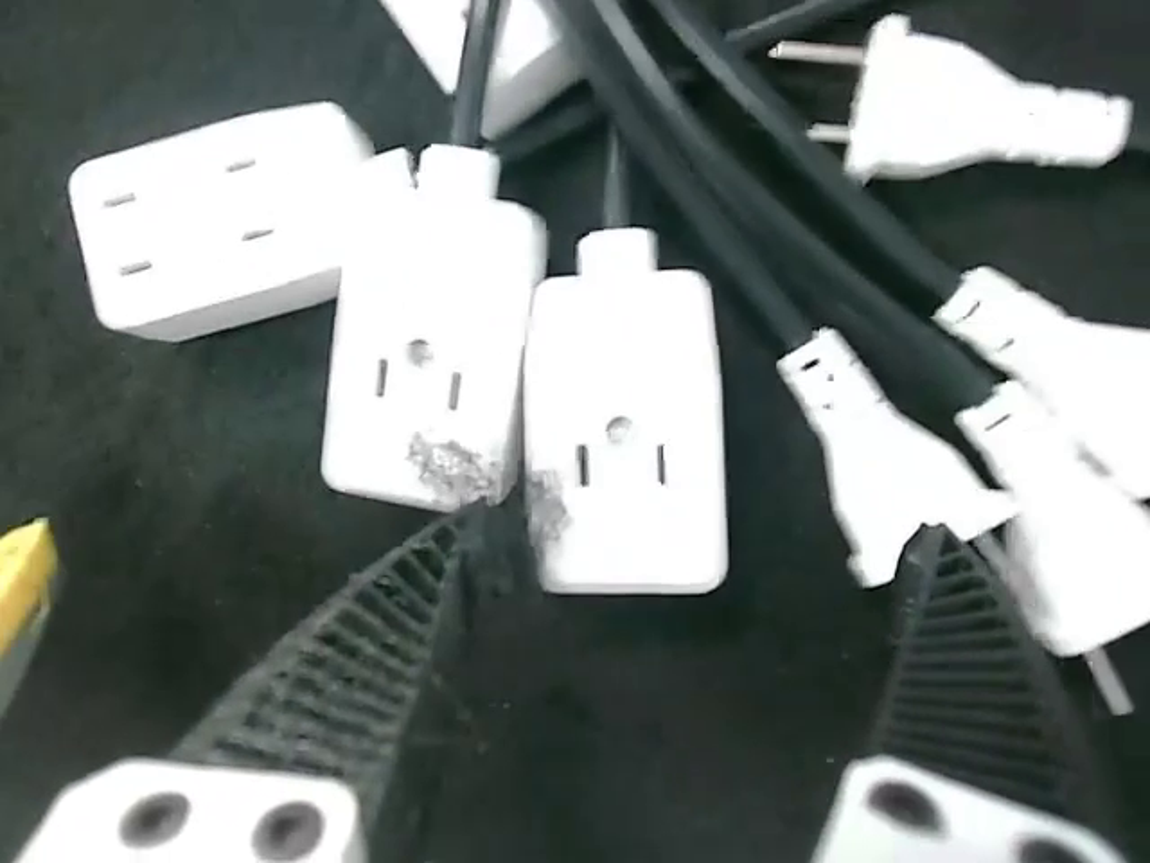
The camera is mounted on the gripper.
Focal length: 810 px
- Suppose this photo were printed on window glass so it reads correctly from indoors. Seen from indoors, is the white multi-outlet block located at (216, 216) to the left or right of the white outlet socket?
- Left
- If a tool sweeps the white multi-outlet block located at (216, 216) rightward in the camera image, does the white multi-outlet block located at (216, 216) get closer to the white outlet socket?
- Yes
